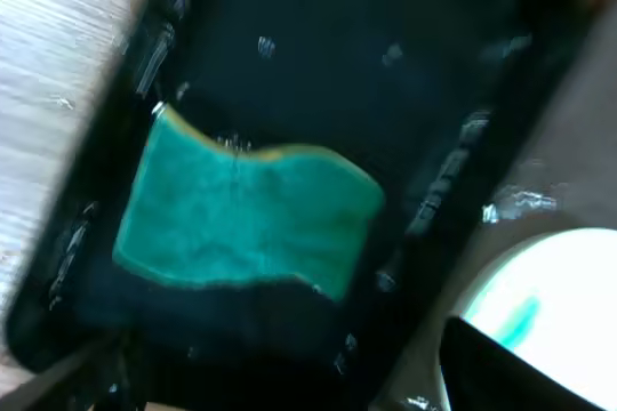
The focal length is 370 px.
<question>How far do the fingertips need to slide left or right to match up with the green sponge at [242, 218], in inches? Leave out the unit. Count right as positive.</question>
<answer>-0.9</answer>
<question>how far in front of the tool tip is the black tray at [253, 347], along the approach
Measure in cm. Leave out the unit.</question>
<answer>9.2</answer>
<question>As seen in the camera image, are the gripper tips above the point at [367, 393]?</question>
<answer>yes</answer>
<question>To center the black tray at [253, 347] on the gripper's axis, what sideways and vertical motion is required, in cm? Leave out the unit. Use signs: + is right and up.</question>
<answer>[-2.5, -10.2]</answer>
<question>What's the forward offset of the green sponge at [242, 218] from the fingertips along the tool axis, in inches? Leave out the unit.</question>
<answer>3.0</answer>
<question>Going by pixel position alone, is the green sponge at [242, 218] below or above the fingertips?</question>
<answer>above</answer>
